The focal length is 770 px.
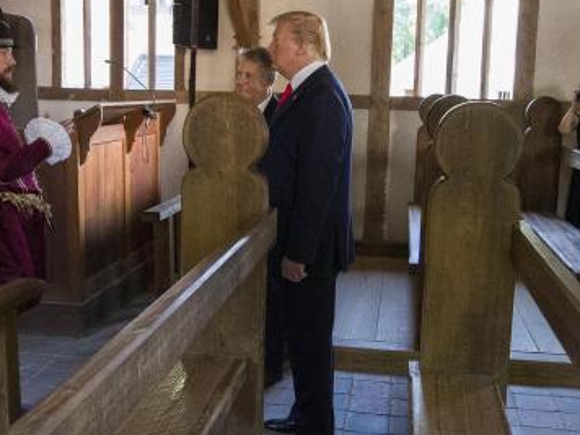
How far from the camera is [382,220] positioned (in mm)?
6903

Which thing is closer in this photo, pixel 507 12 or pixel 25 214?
pixel 25 214

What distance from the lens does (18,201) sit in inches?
121

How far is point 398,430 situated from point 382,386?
1.69 ft

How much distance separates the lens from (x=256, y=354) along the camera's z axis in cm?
241

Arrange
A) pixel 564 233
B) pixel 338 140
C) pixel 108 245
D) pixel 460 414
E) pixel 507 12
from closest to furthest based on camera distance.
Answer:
pixel 460 414 → pixel 338 140 → pixel 564 233 → pixel 108 245 → pixel 507 12

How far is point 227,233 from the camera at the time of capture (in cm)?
228

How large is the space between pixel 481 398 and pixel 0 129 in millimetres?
2043

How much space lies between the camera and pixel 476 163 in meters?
2.13

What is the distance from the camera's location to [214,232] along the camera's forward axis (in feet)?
7.47

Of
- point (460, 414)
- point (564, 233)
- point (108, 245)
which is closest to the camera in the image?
point (460, 414)

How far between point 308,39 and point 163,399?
1426mm

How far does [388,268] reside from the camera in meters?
5.79

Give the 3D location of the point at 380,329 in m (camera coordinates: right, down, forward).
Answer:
(0.44, 0.55, 3.78)

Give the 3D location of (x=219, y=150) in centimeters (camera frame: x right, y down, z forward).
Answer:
(-21, -19, 222)

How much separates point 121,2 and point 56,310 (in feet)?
11.7

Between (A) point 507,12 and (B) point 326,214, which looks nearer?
(B) point 326,214

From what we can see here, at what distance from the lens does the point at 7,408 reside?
88.1 inches

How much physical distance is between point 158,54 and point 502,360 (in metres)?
5.58

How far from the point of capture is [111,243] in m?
5.16

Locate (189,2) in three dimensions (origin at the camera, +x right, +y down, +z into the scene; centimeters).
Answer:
(-81, -173, 616)

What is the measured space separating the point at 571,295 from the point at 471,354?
98cm

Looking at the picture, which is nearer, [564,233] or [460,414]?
[460,414]
